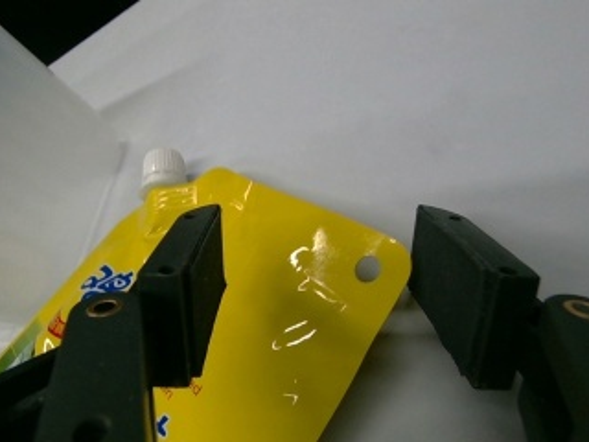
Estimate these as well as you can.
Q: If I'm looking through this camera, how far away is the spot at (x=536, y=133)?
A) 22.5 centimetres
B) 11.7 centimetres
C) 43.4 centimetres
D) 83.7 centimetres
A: B
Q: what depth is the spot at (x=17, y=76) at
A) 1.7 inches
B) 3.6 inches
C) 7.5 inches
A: C
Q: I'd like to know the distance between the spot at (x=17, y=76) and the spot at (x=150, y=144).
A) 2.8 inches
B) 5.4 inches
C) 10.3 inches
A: A
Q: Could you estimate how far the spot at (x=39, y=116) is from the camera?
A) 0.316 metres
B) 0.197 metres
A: B
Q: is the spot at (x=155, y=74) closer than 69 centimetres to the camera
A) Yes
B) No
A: A
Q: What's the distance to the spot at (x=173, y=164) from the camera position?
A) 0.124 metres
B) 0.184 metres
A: B
